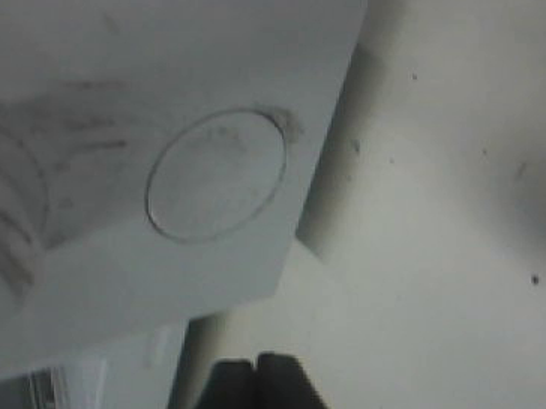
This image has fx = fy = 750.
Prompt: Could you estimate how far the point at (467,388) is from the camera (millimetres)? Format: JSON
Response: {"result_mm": 176}

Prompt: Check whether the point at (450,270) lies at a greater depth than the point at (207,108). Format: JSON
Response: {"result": true}

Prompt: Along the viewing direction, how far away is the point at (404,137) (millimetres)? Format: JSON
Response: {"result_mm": 181}

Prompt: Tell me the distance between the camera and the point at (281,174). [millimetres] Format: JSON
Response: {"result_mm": 174}

